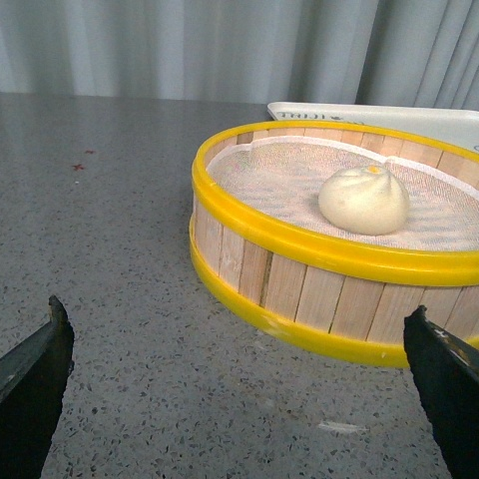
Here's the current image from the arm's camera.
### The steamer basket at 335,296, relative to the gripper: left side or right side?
right

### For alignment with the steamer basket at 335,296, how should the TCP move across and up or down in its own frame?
right 0.056 meters, then down 0.046 meters

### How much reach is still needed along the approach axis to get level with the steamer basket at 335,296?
0.074 meters

